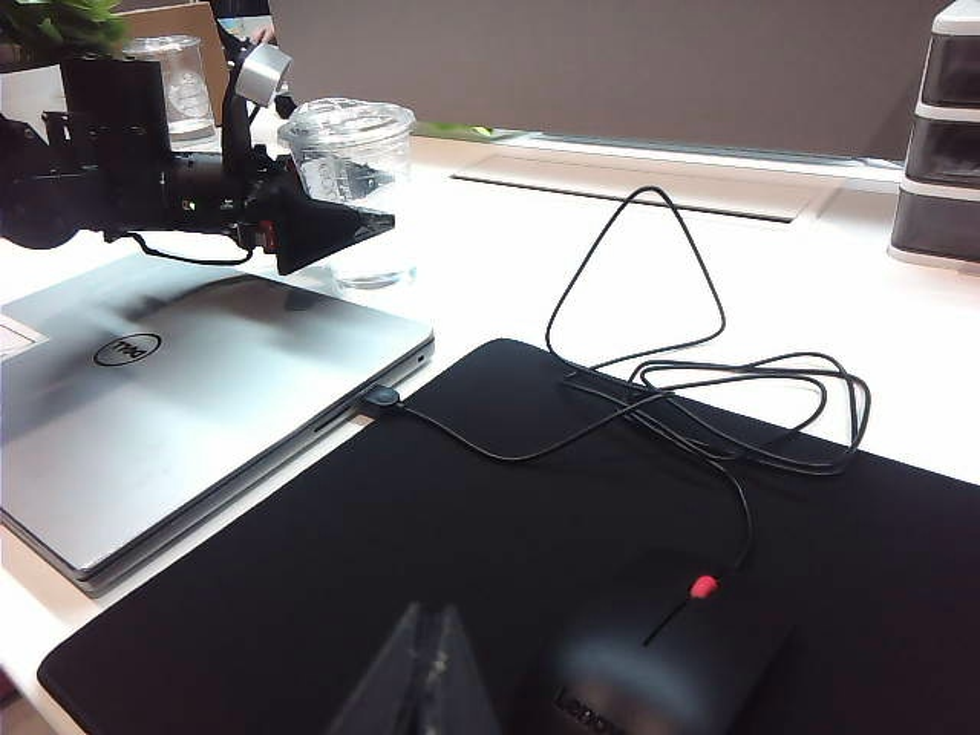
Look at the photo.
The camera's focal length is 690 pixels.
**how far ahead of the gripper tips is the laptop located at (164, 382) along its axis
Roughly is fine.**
approx. 27 cm

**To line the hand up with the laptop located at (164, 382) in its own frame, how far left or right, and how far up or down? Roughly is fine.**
left: 19 cm, down: 14 cm

